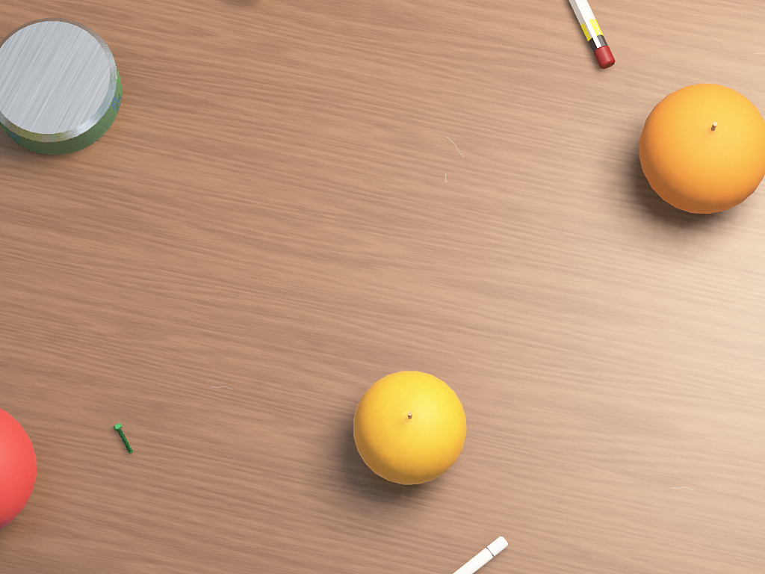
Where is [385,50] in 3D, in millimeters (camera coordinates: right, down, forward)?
(2, -156, 1463)

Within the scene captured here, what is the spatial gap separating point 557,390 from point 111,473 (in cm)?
28.6

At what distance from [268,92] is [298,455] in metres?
0.24

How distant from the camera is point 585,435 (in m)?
1.40

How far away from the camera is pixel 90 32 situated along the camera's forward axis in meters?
1.43

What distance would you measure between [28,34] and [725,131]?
44.9 cm

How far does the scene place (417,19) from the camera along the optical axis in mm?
1468

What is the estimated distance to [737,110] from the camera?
1.38 m

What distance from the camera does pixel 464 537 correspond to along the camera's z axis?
54.32 inches

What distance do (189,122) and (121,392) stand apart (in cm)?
18.4

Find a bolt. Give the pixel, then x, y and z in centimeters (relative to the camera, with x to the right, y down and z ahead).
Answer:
[122, 436], at (-16.3, 9.4, 139.4)

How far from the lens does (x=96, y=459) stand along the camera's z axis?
1.39 meters

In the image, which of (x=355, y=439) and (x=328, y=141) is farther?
(x=328, y=141)

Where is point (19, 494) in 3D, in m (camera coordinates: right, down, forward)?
(-0.219, 0.125, 1.335)

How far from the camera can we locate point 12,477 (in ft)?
4.35

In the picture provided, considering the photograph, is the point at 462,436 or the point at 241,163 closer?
the point at 462,436

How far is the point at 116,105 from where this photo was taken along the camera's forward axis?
56.65 inches

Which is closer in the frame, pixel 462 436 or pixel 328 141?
pixel 462 436
